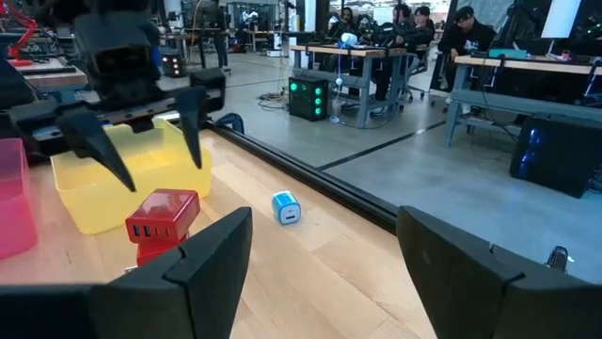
(1) Camera distance of the surface at <248, 247>?
[A] 0.05 m [B] 0.10 m
Solution: B
(2) The surface at <579, 109> is how far from the camera?
[A] 2.07 m [B] 1.38 m [C] 3.09 m
Solution: A
(3) i need the depth for the surface at <525, 230>
[A] 1.02 m [B] 2.87 m [C] 1.71 m
Solution: C
(4) Let me know the depth of the surface at <452, 99>.
[A] 2.81 m [B] 6.03 m
Solution: A
